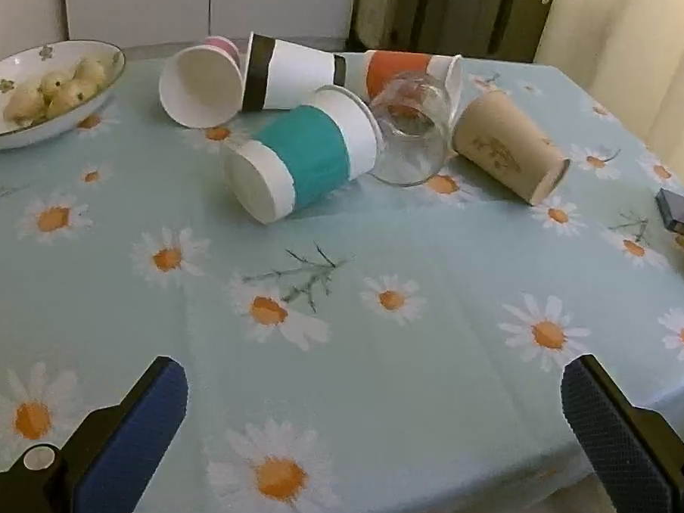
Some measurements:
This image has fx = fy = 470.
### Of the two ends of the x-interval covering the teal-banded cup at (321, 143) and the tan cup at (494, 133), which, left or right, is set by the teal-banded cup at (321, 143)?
left

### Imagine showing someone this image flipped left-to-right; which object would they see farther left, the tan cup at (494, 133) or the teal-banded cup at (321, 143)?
the tan cup

